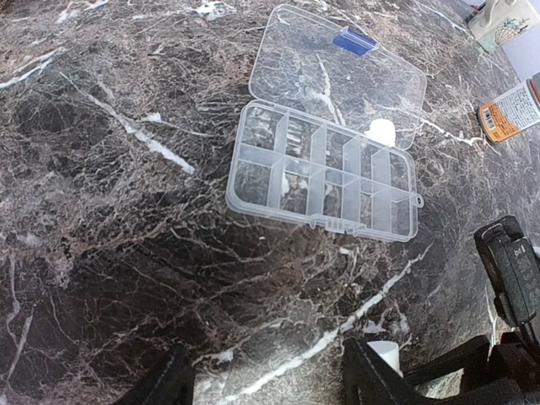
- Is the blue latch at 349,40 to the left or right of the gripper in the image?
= right
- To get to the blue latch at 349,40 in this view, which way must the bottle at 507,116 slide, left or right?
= left
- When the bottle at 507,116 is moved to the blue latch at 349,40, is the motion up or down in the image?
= up
